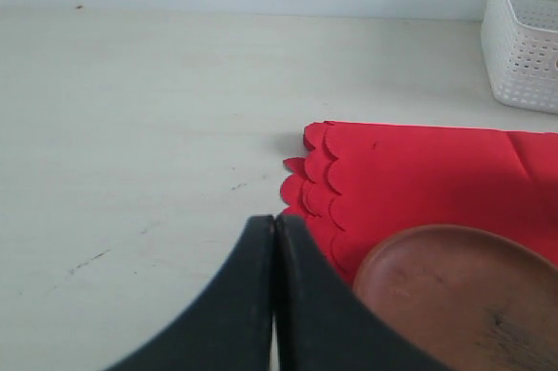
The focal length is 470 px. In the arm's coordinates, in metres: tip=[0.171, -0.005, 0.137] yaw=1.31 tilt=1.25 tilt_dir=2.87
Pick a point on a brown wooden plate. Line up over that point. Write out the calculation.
Brown wooden plate: pixel (467, 297)
Spot straight below the gripper: below the picture
Offset right in the picture ≈ 0.122 m
Offset up in the picture ≈ 0.084 m
Picture right, in the arm's axes = (cos(yaw), sin(yaw)) = (cos(1.31), sin(1.31)) = (0.258, 0.966)
Picture up, in the arm's axes = (-sin(yaw), cos(yaw)) = (-0.966, 0.258)
Move = offset right · picture right + offset up · picture up = 0.122 · (0.258, 0.966) + 0.084 · (-0.966, 0.258) = (-0.050, 0.140) m
New position = tip + move = (0.171, -0.005) + (-0.050, 0.140) = (0.121, 0.135) m
Length of the move = √((-0.050)² + 0.140²) = 0.149 m
Lined up already (within 0.02 m)? 0.149 ≥ 0.02, so no
